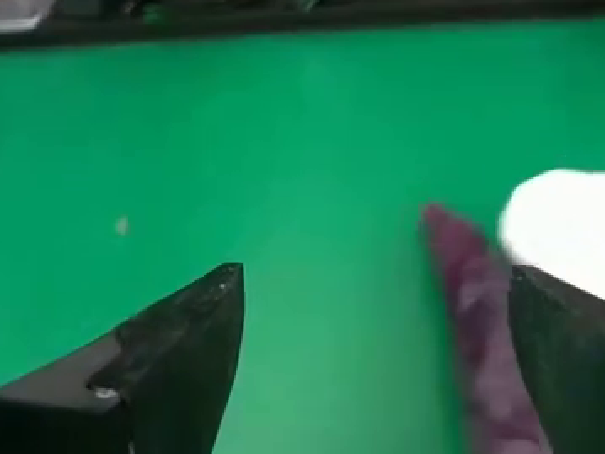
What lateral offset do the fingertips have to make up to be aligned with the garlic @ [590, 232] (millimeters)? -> 78 millimeters to the right.
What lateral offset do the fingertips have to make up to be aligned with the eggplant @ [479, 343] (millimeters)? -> 39 millimeters to the right.
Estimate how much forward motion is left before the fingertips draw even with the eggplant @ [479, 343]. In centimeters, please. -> Roughly 5.6 centimeters.
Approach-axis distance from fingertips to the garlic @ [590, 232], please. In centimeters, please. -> Roughly 7.2 centimeters.
